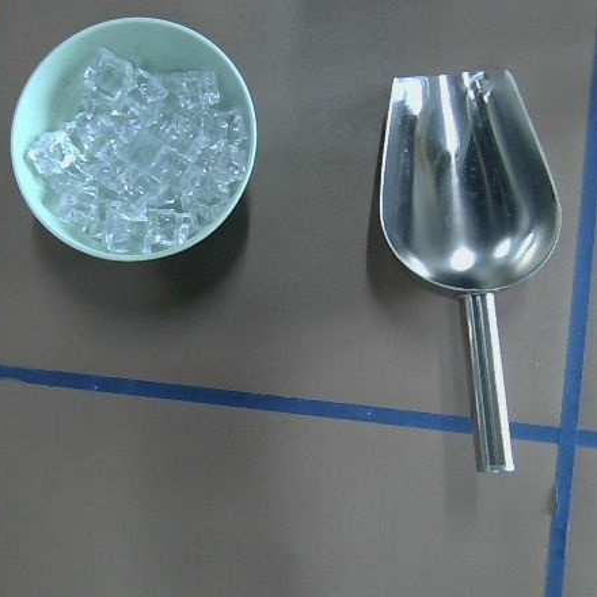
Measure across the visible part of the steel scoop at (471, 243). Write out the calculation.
True size ≈ 23.6 cm
Edge pixels: (458, 74), (490, 471)
Apparent size = √((490 - 458)² + (471 - 74)²) = 398 px
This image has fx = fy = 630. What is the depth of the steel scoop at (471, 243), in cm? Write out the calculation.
Distance = focal length × true size / apparent size = 630 × 23.6 / 398 = 37.4 cm
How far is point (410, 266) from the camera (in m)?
0.345
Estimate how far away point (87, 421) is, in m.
0.391
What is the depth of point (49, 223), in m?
0.343
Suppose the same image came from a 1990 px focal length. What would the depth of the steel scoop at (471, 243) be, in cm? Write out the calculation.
Distance = focal length × true size / apparent size = 1990 × 23.6 / 398 = 118.0 cm
